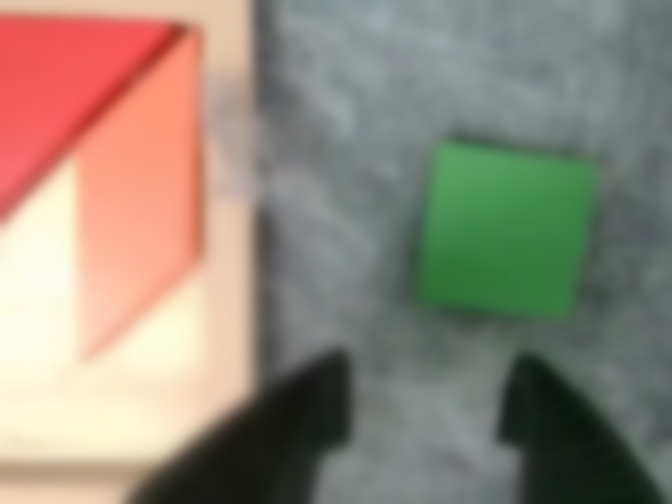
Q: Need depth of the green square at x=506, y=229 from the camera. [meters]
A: 0.144 m
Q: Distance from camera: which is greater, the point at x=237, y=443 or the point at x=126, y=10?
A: the point at x=126, y=10
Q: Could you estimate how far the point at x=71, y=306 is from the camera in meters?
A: 0.158 m
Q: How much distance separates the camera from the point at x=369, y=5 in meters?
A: 0.149 m
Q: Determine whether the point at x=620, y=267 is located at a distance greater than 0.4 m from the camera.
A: no
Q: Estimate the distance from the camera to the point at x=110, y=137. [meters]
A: 0.147 m
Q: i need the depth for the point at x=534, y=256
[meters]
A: 0.144 m
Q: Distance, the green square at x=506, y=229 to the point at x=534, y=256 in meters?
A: 0.009 m
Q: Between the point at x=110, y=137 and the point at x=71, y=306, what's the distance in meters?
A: 0.043 m
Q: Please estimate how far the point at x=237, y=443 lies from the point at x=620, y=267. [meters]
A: 0.104 m
